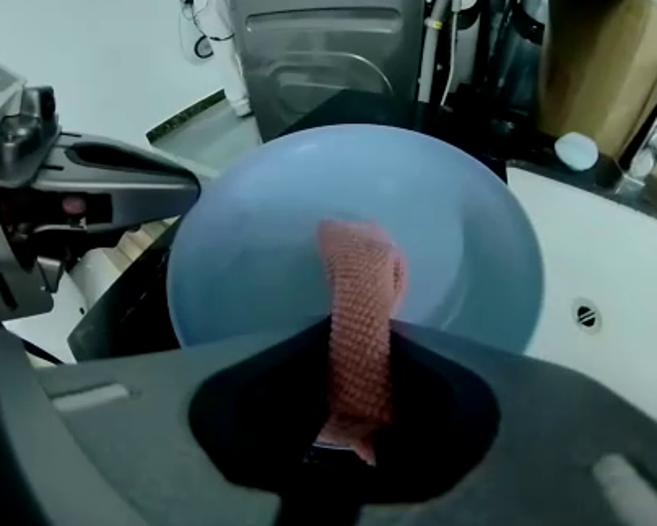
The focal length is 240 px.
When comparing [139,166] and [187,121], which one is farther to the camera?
[187,121]

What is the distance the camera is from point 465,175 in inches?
7.25

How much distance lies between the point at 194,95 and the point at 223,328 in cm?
213.6

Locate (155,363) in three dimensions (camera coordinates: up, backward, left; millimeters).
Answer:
(-28, -59, 45)

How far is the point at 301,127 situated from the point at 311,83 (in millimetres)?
332

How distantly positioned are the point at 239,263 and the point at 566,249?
0.289 metres

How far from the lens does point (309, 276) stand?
0.604ft

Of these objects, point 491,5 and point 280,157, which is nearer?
point 280,157

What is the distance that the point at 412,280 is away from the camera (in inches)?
6.87

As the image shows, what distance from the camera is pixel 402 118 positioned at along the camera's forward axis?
0.296 meters

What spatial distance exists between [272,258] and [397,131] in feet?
0.553

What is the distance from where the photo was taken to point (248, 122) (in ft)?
4.829

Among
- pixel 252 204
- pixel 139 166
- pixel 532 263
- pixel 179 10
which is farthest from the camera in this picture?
pixel 179 10

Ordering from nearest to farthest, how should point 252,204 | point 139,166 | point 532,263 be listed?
point 532,263
point 139,166
point 252,204

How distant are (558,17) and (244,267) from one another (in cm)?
76.4

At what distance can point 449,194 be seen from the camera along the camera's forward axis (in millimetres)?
193

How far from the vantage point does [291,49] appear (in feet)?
1.471

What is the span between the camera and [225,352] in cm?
7.4

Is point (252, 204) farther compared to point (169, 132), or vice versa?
point (169, 132)

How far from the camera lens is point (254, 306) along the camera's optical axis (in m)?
0.174

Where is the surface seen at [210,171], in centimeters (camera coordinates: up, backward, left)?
(47.4, -125.0, 66.4)

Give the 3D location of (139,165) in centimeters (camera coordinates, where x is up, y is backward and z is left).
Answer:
(6.3, -15.2, 14.3)

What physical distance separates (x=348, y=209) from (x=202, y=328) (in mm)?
145
